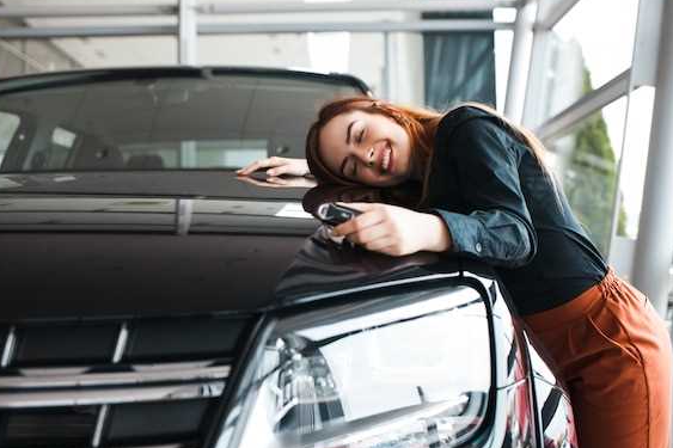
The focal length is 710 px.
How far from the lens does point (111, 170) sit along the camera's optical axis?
1622 mm

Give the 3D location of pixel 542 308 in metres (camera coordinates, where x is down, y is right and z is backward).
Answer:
(0.15, 0.35, -1.23)

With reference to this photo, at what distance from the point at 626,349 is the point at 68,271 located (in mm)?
907

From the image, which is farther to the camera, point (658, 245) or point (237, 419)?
point (658, 245)

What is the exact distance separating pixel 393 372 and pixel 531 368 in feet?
0.69

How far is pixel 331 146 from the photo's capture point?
1.41 meters

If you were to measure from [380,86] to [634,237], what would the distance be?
3453 mm

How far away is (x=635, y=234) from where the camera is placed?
254 cm

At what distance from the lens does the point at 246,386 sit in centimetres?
72

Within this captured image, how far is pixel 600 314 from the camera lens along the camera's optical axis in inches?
48.3

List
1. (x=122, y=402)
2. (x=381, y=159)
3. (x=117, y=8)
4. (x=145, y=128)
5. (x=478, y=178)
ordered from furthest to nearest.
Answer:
(x=117, y=8)
(x=145, y=128)
(x=381, y=159)
(x=478, y=178)
(x=122, y=402)

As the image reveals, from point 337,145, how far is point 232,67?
1.00 meters

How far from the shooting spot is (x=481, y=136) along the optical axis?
3.83 ft

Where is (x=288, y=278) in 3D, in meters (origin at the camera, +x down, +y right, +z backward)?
(0.06, -0.05, -0.78)

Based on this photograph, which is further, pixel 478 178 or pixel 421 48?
pixel 421 48

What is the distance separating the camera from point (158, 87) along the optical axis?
2198 mm

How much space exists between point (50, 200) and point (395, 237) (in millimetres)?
554

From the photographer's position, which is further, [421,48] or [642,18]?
[421,48]

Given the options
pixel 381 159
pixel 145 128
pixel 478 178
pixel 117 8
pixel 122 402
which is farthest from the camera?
pixel 117 8

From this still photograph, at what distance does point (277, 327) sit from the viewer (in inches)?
29.3

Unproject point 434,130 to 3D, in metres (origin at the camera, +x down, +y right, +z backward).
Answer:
(-0.18, 0.19, -1.38)

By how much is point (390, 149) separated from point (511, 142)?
233 mm

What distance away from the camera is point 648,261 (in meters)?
2.41
